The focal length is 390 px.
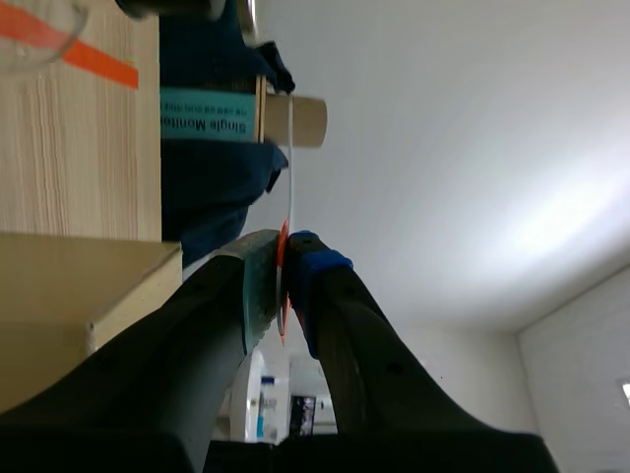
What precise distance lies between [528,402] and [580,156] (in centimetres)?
177.8

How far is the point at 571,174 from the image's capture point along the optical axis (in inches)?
50.33

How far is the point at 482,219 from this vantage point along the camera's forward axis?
1517mm

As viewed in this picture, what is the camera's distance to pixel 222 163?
525 millimetres

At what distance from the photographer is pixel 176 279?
210 millimetres

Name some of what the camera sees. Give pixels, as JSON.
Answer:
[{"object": "paddle", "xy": [290, 157]}]

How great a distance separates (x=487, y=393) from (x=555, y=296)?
30.17 inches

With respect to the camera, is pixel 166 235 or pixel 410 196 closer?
pixel 166 235

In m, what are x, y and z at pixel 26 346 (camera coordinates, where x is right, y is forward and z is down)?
(-0.093, 0.119, 0.035)

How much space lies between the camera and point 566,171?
1.266 metres

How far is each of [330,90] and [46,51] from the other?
34.75 inches

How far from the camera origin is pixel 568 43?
0.916 meters

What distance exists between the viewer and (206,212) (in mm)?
568

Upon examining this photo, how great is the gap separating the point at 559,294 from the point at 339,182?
146.7 cm

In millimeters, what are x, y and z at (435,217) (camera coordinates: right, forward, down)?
(452, 1522, -67)

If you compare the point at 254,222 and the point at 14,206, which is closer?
the point at 14,206

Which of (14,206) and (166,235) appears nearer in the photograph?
(14,206)

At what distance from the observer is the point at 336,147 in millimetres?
1236
